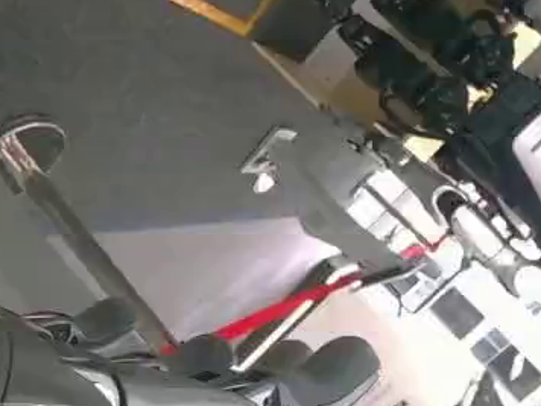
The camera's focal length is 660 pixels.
**how far is it the surface at column 184, row 277 to the surface at column 15, row 298
Answer in m.**
3.07

**camera distance: the surface at column 304, row 136 less than the surface at column 28, row 151? Reply YES or NO.**
NO.

**Compute the norm of the vector from the surface at column 184, row 271 to the surface at column 208, row 183. Answer in m.**
0.97

**What's the distance from my viewpoint to the surface at column 184, row 277? Answer in m.**
4.29

